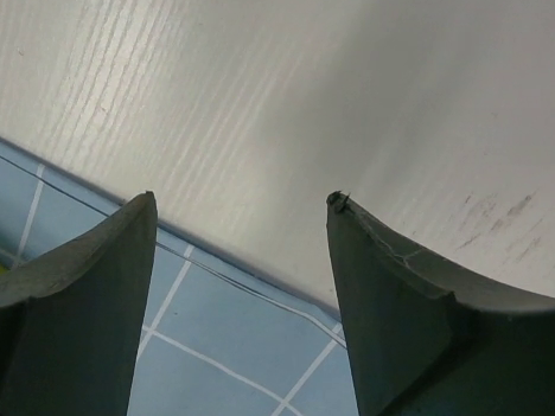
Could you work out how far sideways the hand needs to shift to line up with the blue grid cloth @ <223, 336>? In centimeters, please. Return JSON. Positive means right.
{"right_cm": -1}
